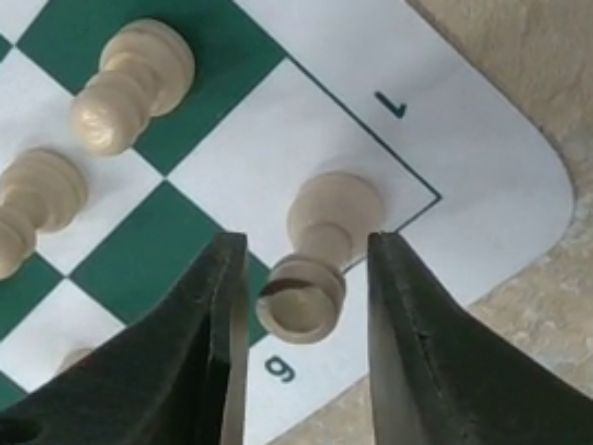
### What distance is the point at column 5, row 332 from the camera at? (in m)
0.216 meters

### The point at column 322, row 237 to the point at column 432, row 18, how far? (in m)
0.044 meters

### What's the z-distance of the point at column 447, row 213 from the camera? (in m)
0.171 meters

### quick check: the point at column 25, row 75 or the point at column 432, row 18 closer to cam?
the point at column 432, row 18

### The point at column 432, row 64 — depth? (in m)
0.156 meters

### Tell me how far into the scene the point at column 327, row 380 sits, measured from the camera. (in m)
0.200 meters

### What's the camera's distance to the point at column 322, row 237? (in m)
0.171 meters

### Work out how far the point at column 447, row 213 is from the point at column 327, row 380. (in m)
0.049 meters

